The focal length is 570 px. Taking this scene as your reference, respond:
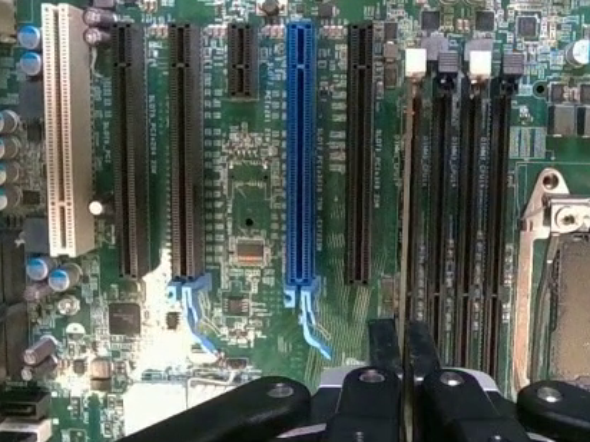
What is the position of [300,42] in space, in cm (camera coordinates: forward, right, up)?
(18.6, 0.2, 6.0)

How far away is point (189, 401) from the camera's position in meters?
0.216

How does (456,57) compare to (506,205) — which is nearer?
(456,57)

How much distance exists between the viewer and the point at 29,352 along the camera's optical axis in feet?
0.694

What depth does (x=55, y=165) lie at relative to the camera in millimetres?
196

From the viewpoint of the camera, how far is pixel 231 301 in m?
0.211

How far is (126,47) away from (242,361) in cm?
11.8

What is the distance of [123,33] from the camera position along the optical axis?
7.57 inches

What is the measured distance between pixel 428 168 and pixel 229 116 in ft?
0.238

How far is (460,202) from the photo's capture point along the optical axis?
0.635ft

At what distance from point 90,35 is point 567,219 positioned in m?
0.174

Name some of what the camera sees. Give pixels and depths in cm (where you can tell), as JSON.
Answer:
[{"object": "motherboard", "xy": [252, 190], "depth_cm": 20.5}, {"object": "end clips", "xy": [416, 59], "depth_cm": 17.4}, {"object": "ram", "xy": [407, 216]}]

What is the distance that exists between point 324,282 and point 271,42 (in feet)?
0.288

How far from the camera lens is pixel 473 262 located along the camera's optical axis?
19.7 centimetres

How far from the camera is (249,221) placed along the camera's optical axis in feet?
0.675

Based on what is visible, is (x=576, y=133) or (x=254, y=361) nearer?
(x=576, y=133)

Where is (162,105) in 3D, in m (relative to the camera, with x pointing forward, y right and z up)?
(0.204, -0.047, 0.042)

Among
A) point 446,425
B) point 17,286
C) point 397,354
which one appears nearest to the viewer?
point 446,425
